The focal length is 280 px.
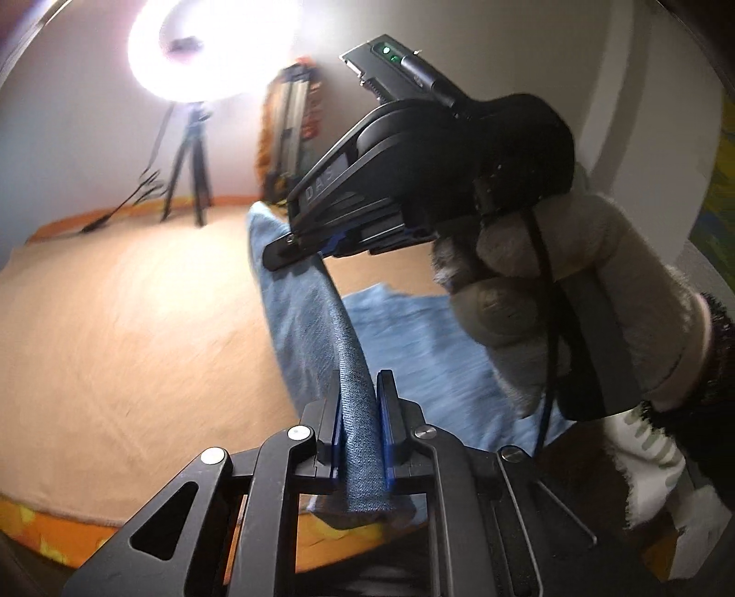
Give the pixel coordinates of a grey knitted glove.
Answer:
(643,295)

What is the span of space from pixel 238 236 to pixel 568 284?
0.439m

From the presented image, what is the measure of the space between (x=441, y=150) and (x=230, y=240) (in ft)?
1.315

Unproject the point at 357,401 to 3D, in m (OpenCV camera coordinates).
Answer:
(-0.002, 0.036, 0.099)

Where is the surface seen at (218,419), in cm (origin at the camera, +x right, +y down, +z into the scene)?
(-11.6, 9.3, 19.2)

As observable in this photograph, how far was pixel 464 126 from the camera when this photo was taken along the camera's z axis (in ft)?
0.225

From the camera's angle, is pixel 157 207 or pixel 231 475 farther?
pixel 157 207

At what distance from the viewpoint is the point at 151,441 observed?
15.1 cm

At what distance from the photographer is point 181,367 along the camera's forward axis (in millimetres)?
211

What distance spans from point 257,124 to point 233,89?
0.096 metres

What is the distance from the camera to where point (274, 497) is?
0.170 ft

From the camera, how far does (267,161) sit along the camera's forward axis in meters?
0.490

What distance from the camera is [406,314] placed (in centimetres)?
34.4

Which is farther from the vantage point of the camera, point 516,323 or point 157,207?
point 157,207

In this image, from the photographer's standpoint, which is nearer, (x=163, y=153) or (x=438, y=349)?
(x=438, y=349)

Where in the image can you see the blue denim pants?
[321,321]

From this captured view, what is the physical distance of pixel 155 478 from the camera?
131 mm

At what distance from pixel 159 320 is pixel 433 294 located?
389 millimetres

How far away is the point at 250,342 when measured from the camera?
10.48 inches
